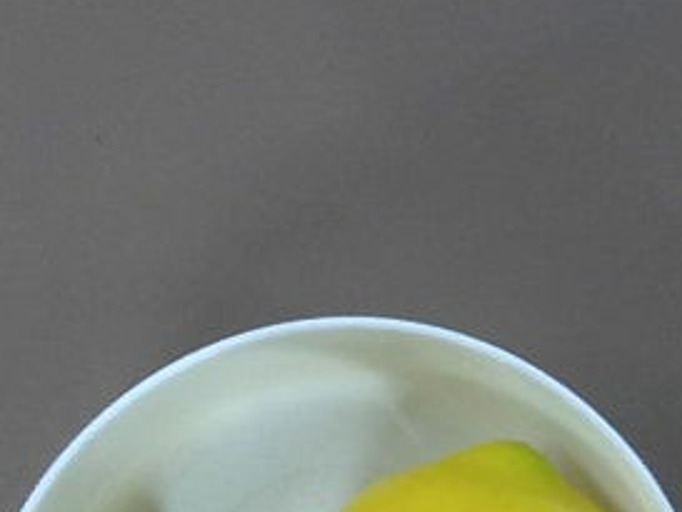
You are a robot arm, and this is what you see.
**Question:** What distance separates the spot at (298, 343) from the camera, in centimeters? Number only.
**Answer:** 20.1

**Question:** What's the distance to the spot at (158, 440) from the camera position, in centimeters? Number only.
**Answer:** 21.1

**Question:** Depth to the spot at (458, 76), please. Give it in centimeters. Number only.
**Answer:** 23.4

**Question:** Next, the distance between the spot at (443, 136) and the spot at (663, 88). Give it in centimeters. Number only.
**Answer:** 4.6

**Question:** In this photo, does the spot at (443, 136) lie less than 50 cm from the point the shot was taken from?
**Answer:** yes

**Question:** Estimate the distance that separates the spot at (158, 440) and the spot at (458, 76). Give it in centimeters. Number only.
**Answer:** 9.3

